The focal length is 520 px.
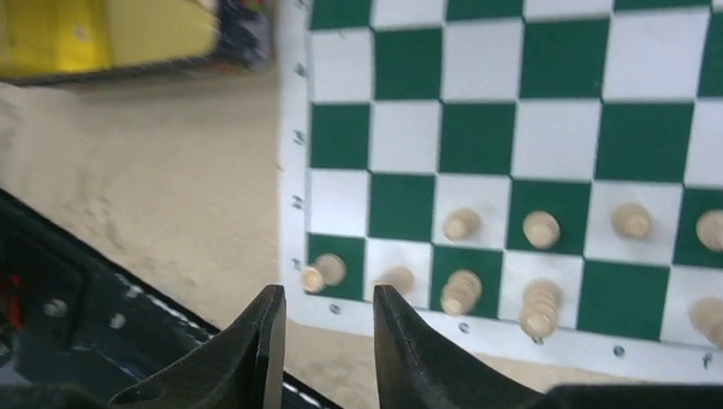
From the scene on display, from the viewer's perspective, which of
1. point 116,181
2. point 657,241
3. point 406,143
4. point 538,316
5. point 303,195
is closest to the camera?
point 538,316

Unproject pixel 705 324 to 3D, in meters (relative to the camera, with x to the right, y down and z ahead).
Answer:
(0.148, 0.052, 0.227)

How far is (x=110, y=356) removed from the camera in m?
0.36

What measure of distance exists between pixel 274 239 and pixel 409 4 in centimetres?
15.0

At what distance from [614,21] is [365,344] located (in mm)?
205

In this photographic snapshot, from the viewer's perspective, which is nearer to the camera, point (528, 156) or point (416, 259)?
point (528, 156)

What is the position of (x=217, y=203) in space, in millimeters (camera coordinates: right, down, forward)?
(-91, 0, 326)

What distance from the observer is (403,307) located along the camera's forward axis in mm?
122

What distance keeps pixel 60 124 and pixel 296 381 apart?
0.808ft

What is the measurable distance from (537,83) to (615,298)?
109mm

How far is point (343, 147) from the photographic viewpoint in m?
0.29

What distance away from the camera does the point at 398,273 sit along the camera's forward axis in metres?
0.29

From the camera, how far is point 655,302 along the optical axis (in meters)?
0.25

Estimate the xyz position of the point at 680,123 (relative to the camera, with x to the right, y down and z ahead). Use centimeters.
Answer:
(13.9, -3.5, 23.7)

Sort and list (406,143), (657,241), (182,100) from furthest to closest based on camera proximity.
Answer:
(182,100)
(406,143)
(657,241)

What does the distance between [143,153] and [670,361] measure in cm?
32.3

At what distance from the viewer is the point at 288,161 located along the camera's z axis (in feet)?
1.00

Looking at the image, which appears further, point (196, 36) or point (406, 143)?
point (196, 36)

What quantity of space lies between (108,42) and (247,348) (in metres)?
0.32

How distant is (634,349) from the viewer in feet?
0.82

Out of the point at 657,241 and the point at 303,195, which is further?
the point at 303,195

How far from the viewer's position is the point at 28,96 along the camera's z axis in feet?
1.22

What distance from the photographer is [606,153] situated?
24.8cm
